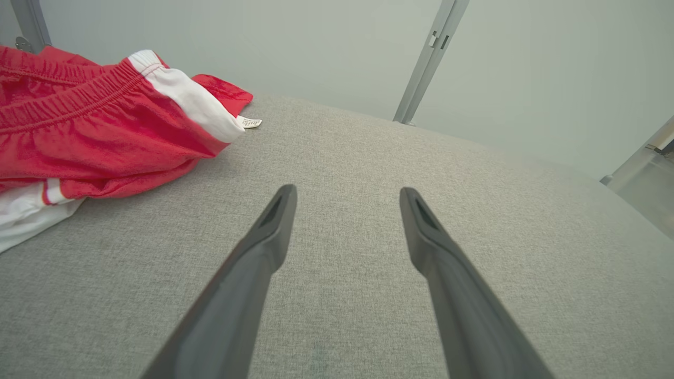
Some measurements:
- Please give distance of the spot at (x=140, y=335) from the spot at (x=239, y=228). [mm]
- 89 mm.
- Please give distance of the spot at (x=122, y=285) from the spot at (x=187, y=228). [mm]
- 53 mm.
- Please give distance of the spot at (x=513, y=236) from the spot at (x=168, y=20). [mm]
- 808 mm.
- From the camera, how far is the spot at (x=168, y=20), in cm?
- 59.1 cm.
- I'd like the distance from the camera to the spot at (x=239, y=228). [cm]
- 20.7 cm.
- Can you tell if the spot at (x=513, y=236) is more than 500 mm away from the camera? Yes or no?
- No.
